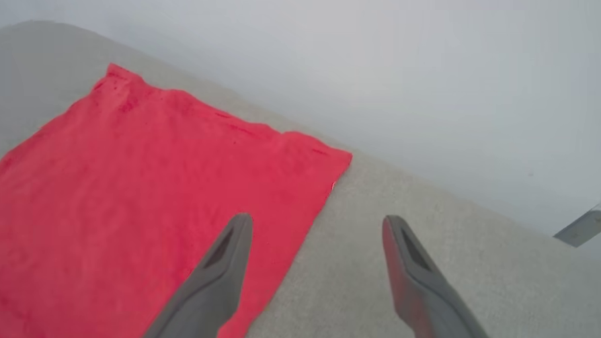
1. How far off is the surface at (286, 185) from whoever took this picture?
The depth is 361mm.
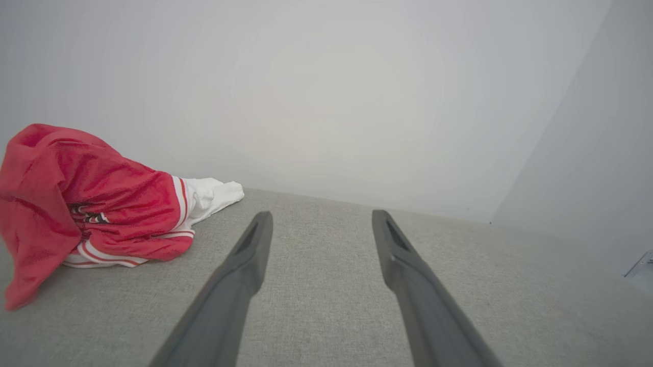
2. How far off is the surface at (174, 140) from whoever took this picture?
The depth is 543mm.
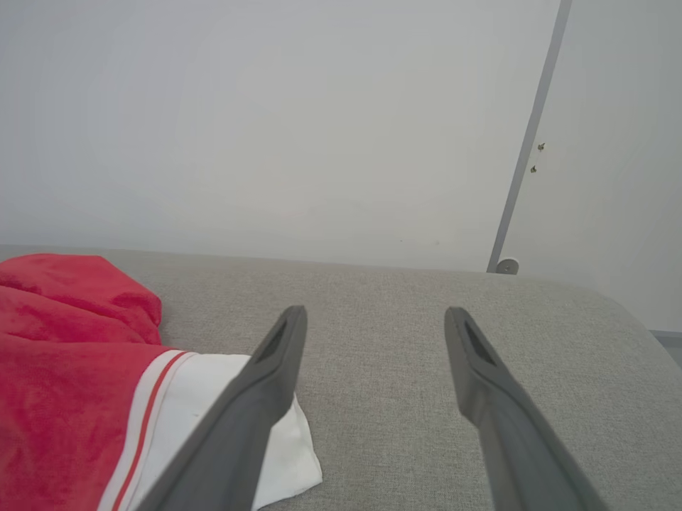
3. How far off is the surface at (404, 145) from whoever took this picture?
The depth is 521mm.
